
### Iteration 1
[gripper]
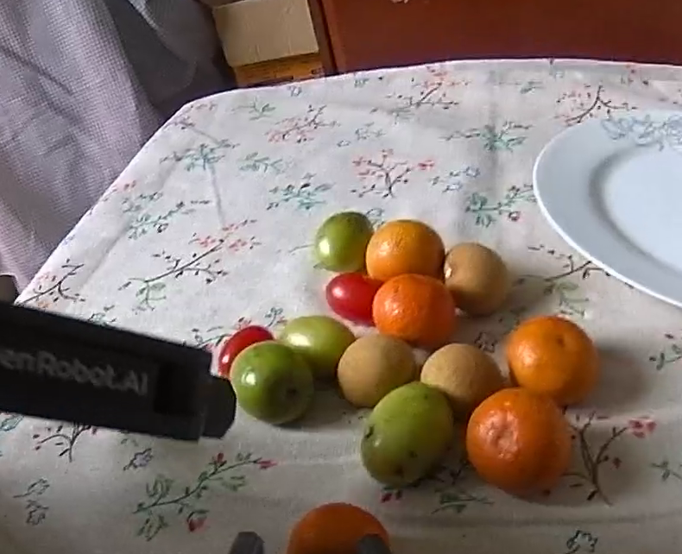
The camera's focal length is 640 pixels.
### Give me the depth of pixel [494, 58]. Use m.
0.468 meters.

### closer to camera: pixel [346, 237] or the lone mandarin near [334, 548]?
The lone mandarin near [334, 548].


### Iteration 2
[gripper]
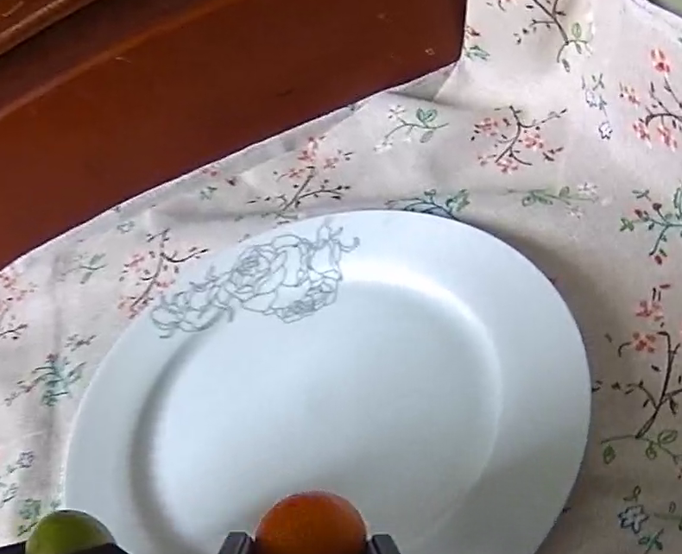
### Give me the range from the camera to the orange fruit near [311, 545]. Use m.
0.129 meters.

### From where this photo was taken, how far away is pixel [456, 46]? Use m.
0.356 meters.

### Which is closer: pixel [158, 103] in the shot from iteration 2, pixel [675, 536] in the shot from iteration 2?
Pixel [675, 536] in the shot from iteration 2.

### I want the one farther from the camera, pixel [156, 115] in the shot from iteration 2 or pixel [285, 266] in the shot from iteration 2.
Pixel [156, 115] in the shot from iteration 2.

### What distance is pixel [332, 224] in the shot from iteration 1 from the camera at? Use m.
0.300 meters.

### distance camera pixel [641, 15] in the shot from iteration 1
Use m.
0.411 meters.

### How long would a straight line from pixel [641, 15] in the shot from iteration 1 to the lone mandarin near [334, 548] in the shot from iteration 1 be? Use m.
0.432 meters.

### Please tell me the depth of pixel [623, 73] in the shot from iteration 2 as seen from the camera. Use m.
0.254 meters.

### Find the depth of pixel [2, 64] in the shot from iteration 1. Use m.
0.576 meters.

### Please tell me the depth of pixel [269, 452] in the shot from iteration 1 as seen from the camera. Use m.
0.223 meters.

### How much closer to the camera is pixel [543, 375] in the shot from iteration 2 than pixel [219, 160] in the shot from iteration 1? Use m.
0.230 meters.

